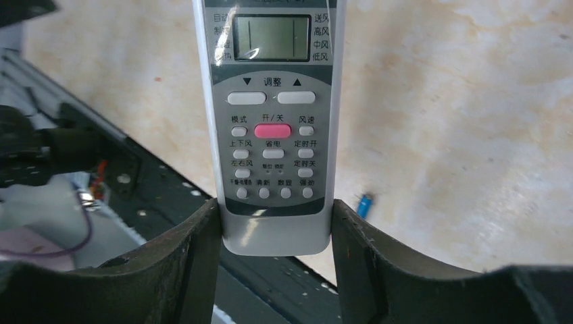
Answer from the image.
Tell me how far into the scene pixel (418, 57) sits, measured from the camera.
23 cm
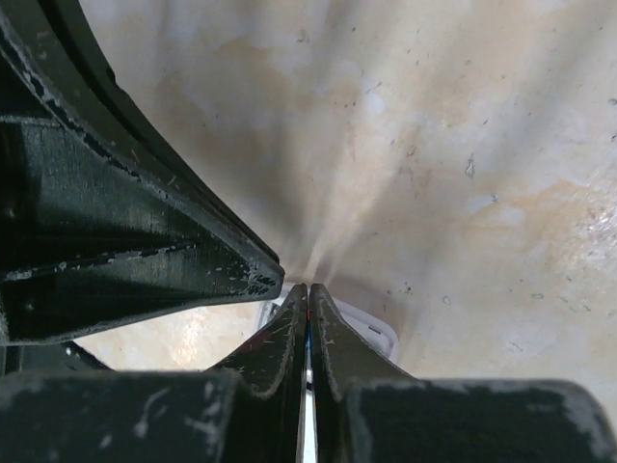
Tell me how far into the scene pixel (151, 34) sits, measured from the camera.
16 cm
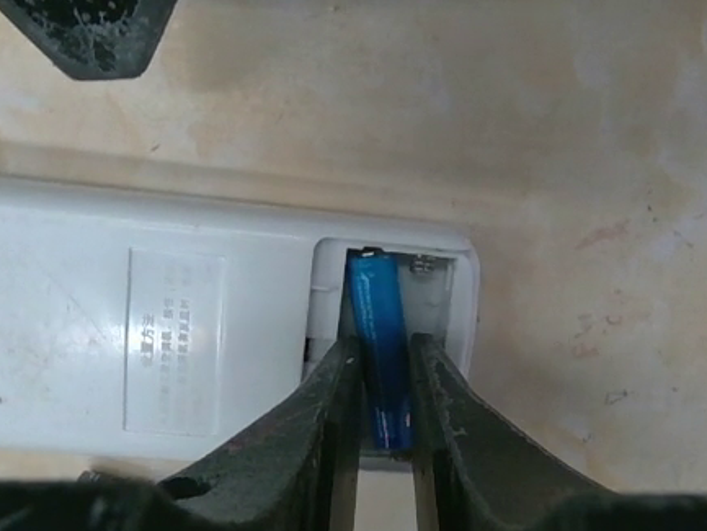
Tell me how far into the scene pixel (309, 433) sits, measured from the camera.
9 cm
